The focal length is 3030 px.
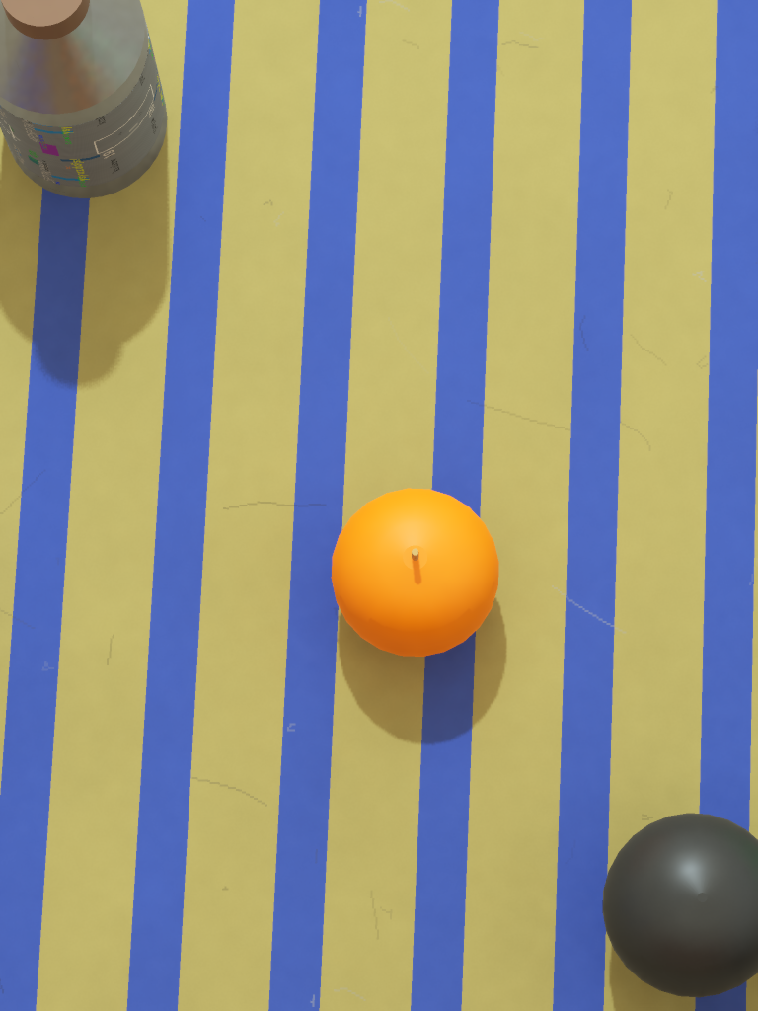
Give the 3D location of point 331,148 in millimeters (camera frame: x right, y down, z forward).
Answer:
(-18, -137, 1167)

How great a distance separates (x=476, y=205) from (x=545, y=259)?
0.111 feet

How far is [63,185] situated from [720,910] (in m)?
0.369

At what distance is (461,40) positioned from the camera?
3.856 ft

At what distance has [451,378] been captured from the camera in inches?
45.17

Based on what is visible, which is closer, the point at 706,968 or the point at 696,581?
the point at 706,968

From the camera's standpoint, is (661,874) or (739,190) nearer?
(661,874)

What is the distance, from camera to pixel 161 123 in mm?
1153

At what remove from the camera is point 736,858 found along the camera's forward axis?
1.050 metres

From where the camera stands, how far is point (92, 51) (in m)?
1.056

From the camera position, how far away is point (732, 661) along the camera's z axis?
112.3cm

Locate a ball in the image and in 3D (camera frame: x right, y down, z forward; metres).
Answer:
(686, 904), at (0.106, 0.137, 1.041)

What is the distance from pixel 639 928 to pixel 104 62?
0.355 meters

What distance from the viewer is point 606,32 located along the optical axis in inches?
46.27

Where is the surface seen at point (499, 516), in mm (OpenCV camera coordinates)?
(45, 4, 1136)

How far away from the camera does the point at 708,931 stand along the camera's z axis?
3.415ft
